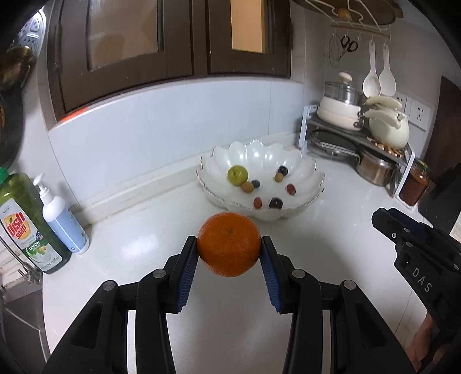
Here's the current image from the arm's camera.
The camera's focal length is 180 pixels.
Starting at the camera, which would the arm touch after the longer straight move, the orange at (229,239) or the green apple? The green apple
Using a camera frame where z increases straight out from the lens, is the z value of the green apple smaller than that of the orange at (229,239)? No
